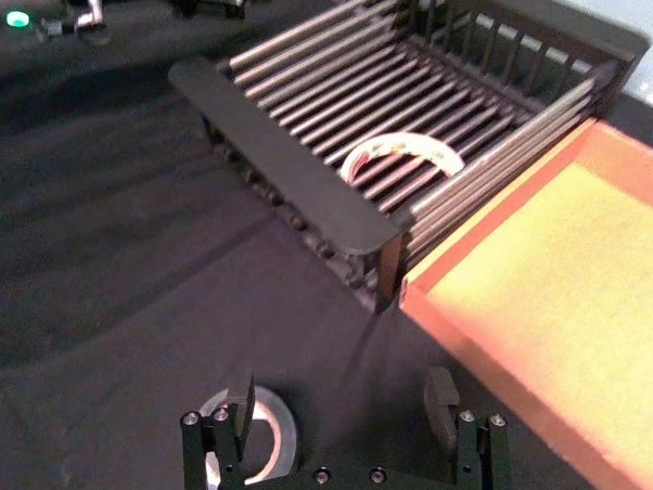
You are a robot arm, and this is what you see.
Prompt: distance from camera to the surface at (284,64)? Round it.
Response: 0.37 m

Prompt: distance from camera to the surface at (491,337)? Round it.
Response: 0.27 m

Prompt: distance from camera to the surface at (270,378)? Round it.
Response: 0.26 m

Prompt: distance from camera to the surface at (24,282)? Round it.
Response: 0.32 m

